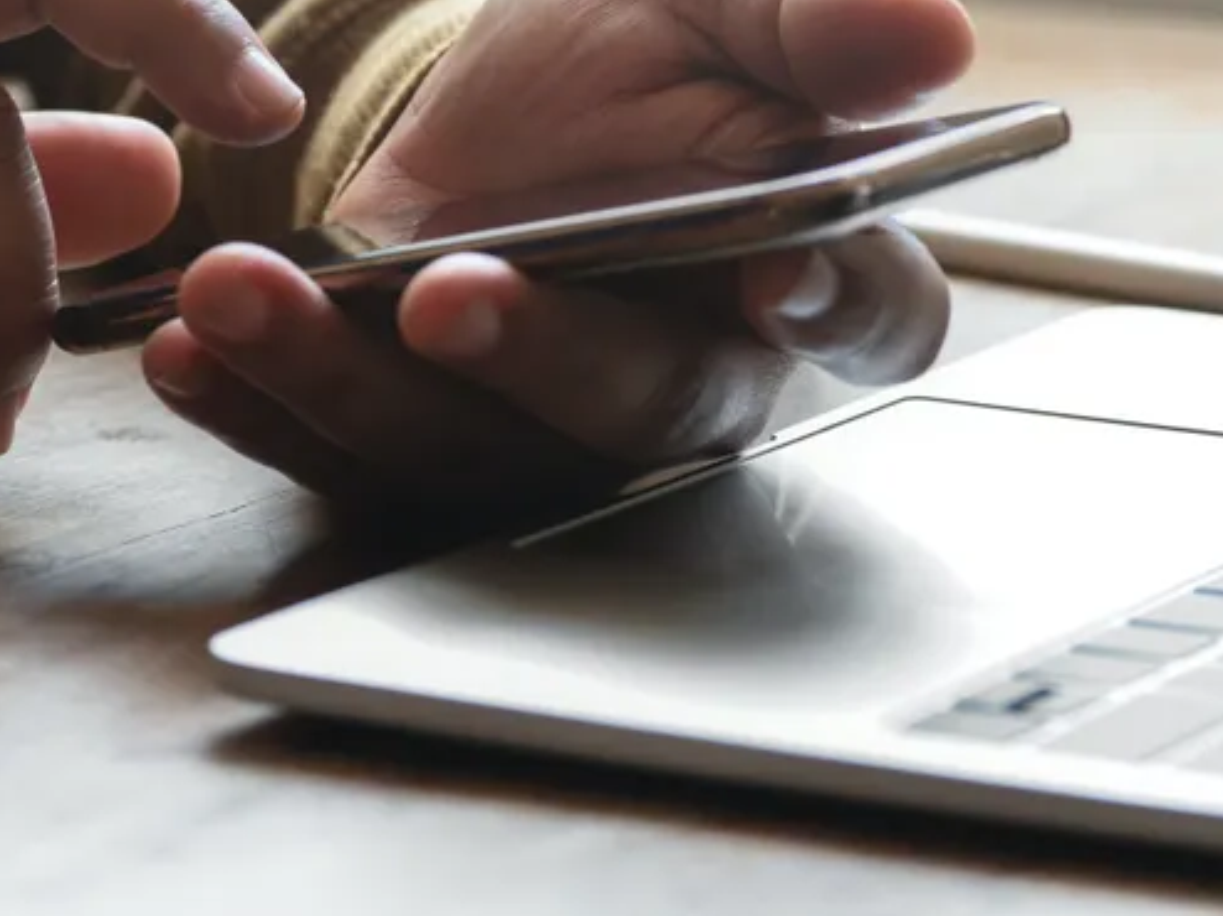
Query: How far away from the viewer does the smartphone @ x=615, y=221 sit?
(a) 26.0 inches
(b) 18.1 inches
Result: a
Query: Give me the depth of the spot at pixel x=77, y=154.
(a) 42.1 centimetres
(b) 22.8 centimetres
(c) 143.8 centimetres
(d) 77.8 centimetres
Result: d
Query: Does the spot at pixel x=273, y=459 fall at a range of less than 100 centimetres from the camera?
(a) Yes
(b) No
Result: a
